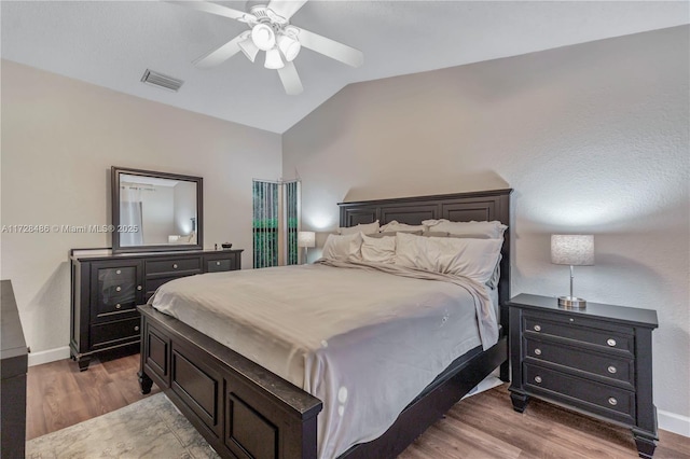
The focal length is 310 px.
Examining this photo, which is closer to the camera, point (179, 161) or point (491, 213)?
point (491, 213)

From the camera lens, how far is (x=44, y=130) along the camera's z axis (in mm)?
3033

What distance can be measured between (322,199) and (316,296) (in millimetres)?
2852

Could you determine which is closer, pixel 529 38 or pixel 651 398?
pixel 651 398

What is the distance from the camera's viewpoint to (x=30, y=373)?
2.80 m

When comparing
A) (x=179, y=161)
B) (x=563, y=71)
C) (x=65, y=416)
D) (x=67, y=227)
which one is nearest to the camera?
(x=65, y=416)

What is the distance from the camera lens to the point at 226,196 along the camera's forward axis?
4473 millimetres

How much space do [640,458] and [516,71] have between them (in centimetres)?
291

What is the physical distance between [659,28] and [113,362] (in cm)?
525

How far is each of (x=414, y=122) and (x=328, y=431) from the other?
10.5 ft

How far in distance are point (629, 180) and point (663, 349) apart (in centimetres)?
119

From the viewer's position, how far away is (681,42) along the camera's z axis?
6.88 feet

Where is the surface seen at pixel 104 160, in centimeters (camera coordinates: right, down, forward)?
(-262, -76, 339)

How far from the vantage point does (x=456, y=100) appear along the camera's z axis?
318 cm

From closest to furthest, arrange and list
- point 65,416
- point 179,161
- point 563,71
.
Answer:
point 65,416 < point 563,71 < point 179,161

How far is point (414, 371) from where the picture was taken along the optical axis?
1571 millimetres

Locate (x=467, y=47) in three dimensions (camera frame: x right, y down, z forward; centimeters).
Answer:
(110, -163, 280)

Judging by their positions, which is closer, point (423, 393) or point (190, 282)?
point (423, 393)

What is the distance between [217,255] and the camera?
12.7 feet

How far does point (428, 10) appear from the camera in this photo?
7.82 ft

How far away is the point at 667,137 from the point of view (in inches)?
83.4

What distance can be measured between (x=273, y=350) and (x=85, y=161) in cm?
332

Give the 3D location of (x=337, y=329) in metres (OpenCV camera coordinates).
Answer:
(-0.03, 0.43, 1.36)
